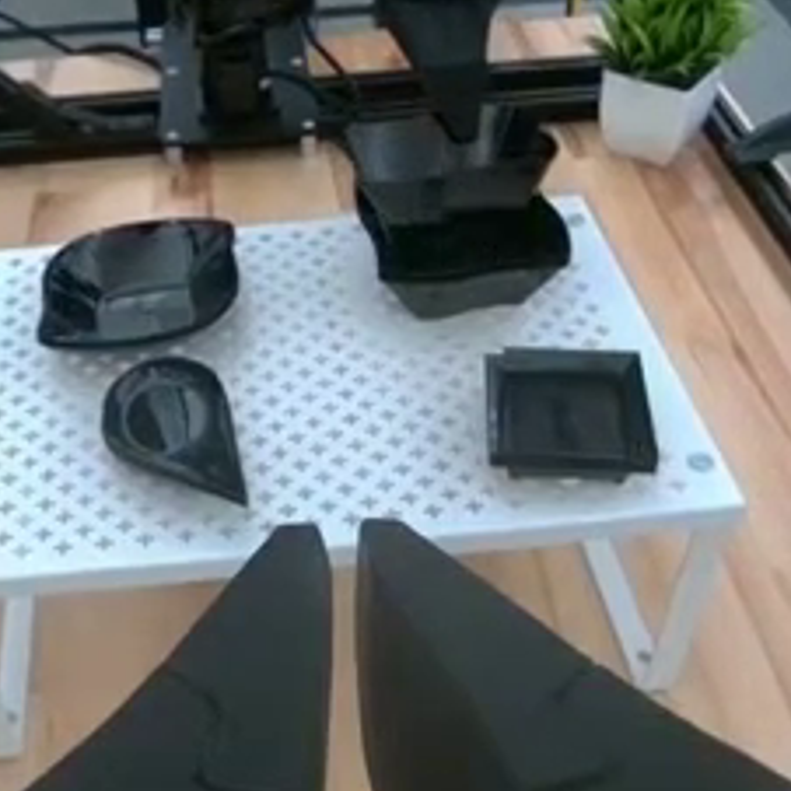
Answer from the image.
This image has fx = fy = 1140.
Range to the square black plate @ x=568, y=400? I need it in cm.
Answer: I'd say 45.7cm.
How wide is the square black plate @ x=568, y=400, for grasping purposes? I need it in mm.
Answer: That'd be about 63mm.
